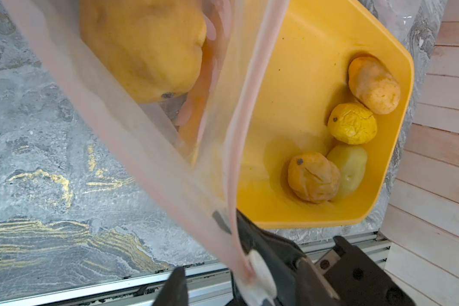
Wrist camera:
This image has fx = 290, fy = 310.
how far forward along the gripper's pointing direction is the yellow potato located at (142, 17) relative to the finger tips
[centimetres] Just the number.
9.5

how far forward along the gripper's pointing direction is the yellow tray located at (331, 31) relative to the finger tips
[centimetres] Just the number.
32.9

Is the target, the yellow potato located at (142, 17), left or right of where the fingers are?
left

quick one: wrist camera frame, up or down for the fingers to point at the yellow potato located at (142, 17)
up

how far left-right is the yellow tray located at (331, 31) relative to the hand
[centimetres] Just the number. Positive means right.
+12.0

